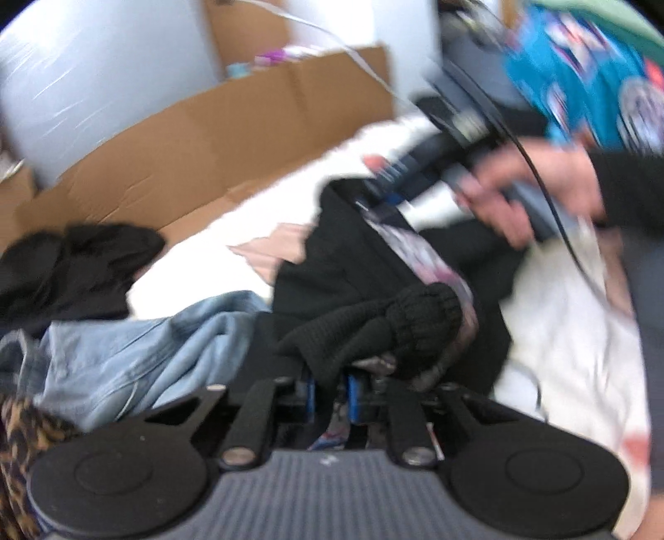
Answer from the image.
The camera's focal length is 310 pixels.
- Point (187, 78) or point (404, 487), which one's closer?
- point (404, 487)
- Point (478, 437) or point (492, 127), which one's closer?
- point (478, 437)
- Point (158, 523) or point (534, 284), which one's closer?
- point (158, 523)
